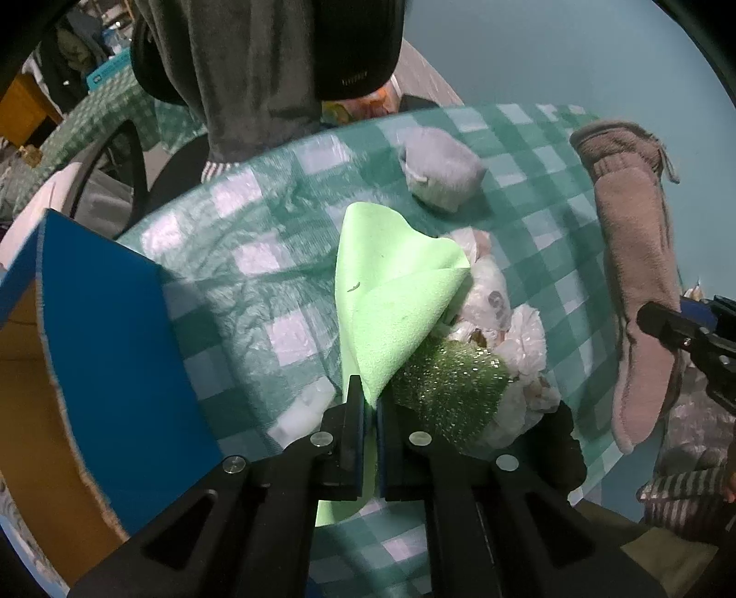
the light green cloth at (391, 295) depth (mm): 116
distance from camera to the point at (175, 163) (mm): 421
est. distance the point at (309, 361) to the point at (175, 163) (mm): 545
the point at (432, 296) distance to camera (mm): 110
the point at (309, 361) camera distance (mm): 174
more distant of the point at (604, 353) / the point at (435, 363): point at (604, 353)
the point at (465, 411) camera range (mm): 114
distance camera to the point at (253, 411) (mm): 167
